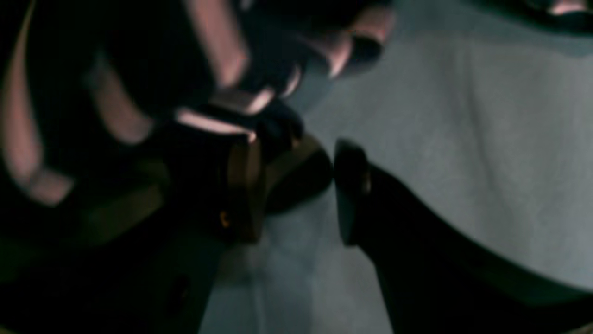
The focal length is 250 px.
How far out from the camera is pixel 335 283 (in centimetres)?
12.1

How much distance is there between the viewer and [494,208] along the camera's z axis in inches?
4.75

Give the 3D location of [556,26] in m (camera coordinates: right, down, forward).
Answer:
(0.121, -0.066, 0.116)

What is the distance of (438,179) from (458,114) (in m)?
0.030

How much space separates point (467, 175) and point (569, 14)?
9.1 cm

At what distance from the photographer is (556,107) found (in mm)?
119

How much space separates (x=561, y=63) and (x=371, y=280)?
136 millimetres

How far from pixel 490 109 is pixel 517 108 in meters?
0.015

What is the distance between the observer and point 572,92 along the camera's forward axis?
0.119 m

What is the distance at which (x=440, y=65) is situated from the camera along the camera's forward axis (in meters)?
0.109

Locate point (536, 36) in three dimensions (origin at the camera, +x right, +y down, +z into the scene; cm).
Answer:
(11.0, -6.0, 11.4)

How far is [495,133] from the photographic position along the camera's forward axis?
0.116 meters

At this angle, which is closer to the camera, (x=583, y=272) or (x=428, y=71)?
(x=428, y=71)

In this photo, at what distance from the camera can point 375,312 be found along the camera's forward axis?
0.125 meters

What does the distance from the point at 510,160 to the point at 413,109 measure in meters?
0.056

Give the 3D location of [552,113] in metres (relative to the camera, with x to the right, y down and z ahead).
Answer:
(0.122, -0.026, 0.119)

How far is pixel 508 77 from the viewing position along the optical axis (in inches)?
4.46

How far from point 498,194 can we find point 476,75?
0.056 m

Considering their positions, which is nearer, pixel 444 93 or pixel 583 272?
pixel 444 93

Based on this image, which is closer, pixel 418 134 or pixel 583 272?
pixel 418 134

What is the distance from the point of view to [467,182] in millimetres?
116
